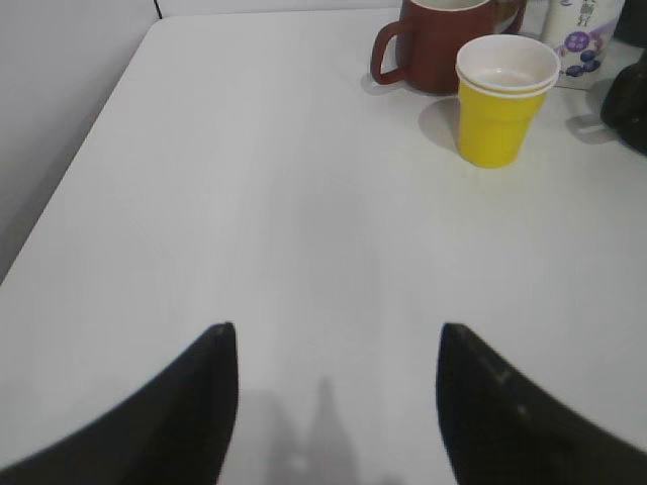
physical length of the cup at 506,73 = 10 cm
